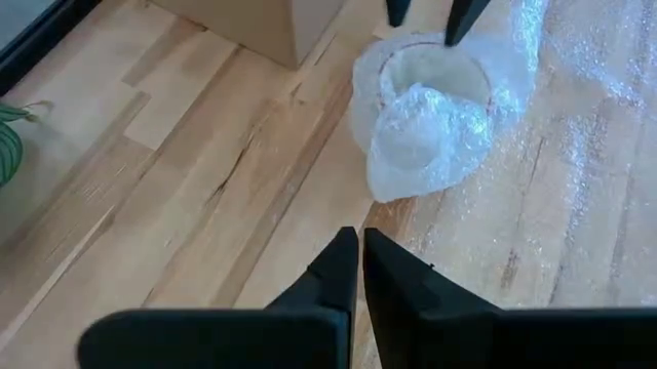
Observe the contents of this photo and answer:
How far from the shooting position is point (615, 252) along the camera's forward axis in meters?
0.309

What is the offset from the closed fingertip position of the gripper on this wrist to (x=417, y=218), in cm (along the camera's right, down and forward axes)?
(7.2, 1.1, 20.9)

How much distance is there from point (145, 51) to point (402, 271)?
0.422m

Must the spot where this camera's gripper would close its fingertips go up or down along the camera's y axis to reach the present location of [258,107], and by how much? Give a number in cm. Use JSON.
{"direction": "up", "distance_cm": 10.6}

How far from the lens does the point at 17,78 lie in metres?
0.363

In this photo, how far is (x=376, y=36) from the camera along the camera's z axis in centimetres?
39.2

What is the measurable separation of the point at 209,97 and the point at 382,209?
220mm

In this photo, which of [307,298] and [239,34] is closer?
[307,298]

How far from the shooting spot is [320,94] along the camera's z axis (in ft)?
1.193

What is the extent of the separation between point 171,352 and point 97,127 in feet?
1.296

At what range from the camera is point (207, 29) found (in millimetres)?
393

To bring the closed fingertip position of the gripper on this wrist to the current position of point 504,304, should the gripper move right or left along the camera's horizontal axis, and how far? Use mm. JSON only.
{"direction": "right", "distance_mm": 143}

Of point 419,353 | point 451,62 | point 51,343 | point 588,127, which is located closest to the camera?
point 419,353

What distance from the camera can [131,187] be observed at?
32.5 cm

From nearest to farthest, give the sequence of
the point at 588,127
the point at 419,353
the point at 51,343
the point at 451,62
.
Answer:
the point at 419,353, the point at 451,62, the point at 51,343, the point at 588,127

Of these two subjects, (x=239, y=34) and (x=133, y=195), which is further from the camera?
(x=239, y=34)

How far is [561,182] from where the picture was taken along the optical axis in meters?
0.332

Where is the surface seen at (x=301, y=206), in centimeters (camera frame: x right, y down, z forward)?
(-2.9, 1.8, 32.1)

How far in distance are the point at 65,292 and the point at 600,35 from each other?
632mm

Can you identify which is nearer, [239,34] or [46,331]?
[46,331]

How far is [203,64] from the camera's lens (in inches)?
14.79

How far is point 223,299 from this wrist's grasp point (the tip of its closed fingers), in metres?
0.224

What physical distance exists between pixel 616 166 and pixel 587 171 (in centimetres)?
3.2

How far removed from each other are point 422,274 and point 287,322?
4.5 cm

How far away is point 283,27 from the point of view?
31.9cm

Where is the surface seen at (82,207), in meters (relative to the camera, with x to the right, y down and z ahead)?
(-0.240, 0.019, 0.317)

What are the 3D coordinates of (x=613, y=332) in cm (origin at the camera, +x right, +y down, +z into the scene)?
(3.0, 1.5, 3.5)
